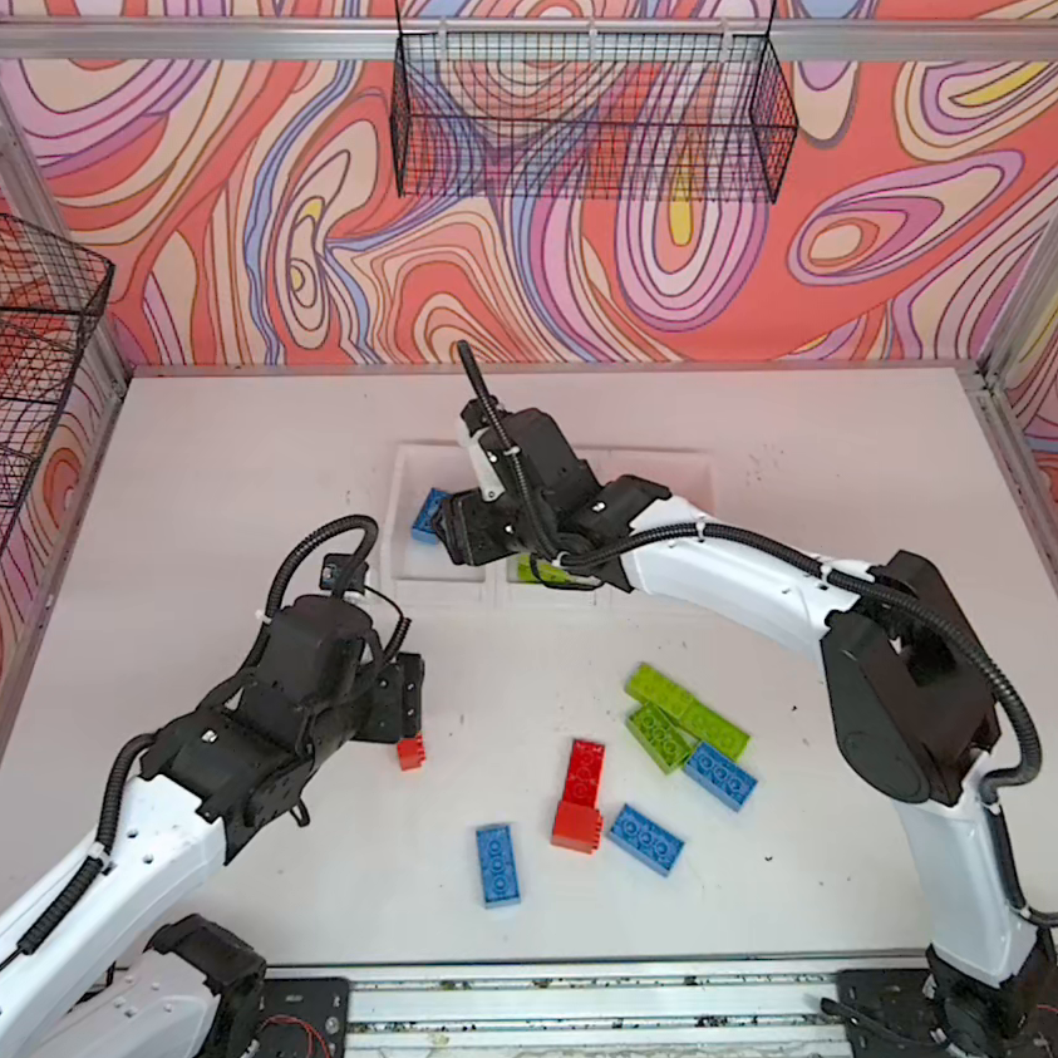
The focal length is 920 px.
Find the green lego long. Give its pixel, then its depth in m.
(698, 721), 0.920 m
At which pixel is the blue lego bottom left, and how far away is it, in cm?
(500, 864), 81.3 cm
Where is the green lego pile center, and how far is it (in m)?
(667, 746), 0.888 m
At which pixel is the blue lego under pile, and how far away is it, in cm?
(714, 772), 87.1 cm
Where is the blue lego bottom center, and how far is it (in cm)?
(658, 847), 82.4 cm
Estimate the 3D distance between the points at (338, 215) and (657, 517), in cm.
63.4
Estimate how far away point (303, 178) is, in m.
1.072
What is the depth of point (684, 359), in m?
1.283
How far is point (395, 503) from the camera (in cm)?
100.0
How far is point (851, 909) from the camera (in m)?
0.819
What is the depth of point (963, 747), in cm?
58.1
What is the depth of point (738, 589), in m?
0.603
